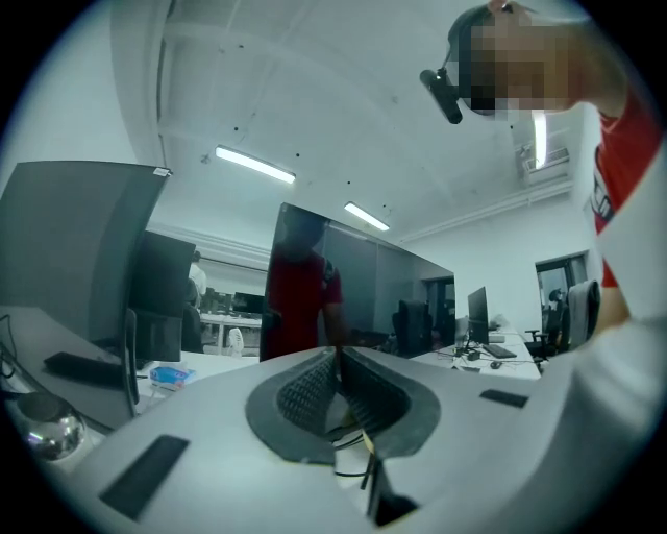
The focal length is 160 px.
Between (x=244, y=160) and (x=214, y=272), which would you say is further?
(x=214, y=272)

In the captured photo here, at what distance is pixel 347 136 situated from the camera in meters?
2.01

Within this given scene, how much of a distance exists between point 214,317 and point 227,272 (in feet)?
3.60

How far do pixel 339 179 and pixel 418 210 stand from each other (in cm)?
203.2

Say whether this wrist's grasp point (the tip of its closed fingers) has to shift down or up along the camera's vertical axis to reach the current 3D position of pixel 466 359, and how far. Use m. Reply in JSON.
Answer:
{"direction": "down", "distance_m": 0.546}

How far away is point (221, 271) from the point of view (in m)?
2.95

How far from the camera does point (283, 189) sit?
302.5 centimetres

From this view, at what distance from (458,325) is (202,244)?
13.369 feet

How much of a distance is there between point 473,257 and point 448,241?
0.66 metres

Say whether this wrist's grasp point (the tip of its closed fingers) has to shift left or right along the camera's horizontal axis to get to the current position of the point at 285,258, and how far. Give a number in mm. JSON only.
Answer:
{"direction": "left", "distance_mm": 78}

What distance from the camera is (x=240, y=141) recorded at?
6.430ft

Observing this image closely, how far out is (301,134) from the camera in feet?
6.51

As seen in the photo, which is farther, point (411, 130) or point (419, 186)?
point (419, 186)

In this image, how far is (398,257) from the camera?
34.0 centimetres

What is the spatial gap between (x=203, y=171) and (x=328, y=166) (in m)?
2.53

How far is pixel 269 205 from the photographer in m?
3.39

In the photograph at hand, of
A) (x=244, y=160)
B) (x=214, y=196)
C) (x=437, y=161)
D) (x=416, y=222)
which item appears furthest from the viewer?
(x=416, y=222)

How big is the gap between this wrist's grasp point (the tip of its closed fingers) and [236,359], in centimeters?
100.9

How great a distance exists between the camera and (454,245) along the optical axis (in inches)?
116.15

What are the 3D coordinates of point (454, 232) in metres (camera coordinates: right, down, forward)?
(2.662, -0.778, 2.981)

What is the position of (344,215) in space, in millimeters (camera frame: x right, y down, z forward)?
(218, -1297, 3837)

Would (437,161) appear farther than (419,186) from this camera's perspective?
No

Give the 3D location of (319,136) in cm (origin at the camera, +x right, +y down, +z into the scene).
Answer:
(-25.5, -203.9, 202.5)

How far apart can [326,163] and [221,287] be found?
10.728ft

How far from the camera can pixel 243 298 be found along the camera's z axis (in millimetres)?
2839

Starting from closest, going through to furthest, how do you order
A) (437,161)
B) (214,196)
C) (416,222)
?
(437,161)
(214,196)
(416,222)

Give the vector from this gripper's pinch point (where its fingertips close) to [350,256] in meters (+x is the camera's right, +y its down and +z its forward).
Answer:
(0.018, -0.072, 0.159)
